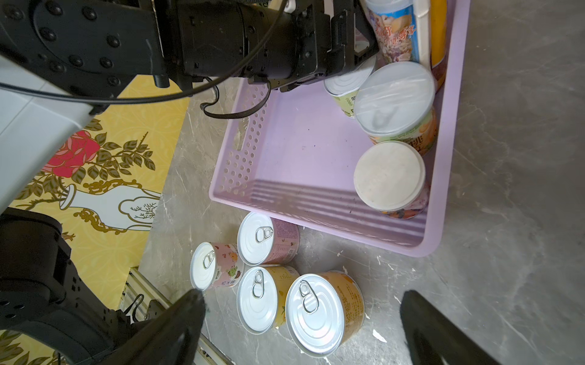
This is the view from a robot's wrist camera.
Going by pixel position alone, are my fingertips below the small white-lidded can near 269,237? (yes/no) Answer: yes
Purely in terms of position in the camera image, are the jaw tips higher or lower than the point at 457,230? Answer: lower
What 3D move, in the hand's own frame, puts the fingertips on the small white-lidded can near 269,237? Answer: left: 4.3 centimetres; down: 10.5 centimetres; forward: 16.3 centimetres
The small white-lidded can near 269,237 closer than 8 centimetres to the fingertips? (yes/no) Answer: no
